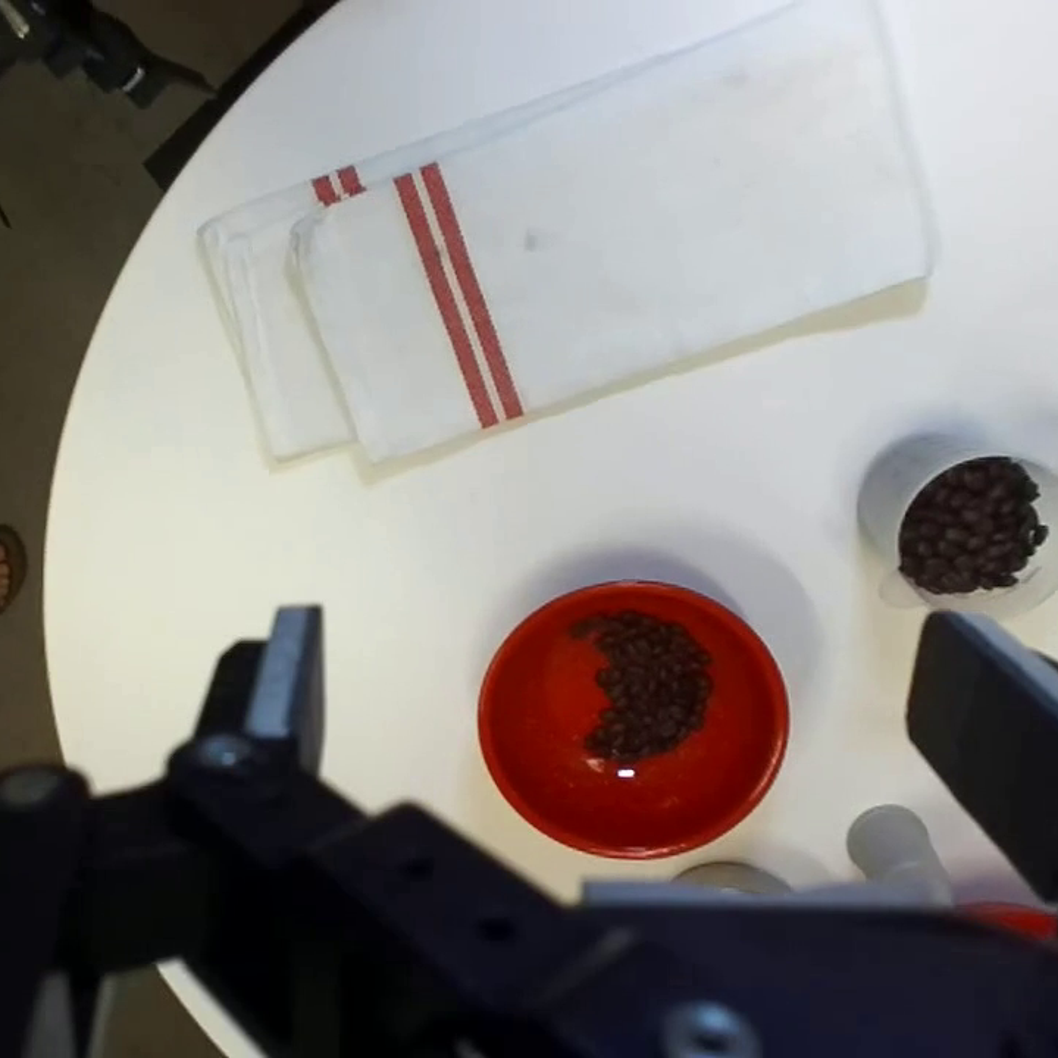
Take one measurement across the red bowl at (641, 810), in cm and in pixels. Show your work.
Actual size ≈ 16.7 cm
Edge pixels: (478, 720), (786, 720)
Size in the image = 786 - 478 = 308 px
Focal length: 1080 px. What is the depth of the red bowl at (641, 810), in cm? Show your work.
Distance from the camera = focal length × actual size / size in the image = 1080 × 16.7 / 308 = 58.6 cm
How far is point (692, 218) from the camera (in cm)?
55.8
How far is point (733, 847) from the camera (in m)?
0.662
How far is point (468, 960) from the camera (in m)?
0.081
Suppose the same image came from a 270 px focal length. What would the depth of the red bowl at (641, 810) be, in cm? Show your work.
Distance from the camera = focal length × actual size / size in the image = 270 × 16.7 / 308 = 14.6 cm
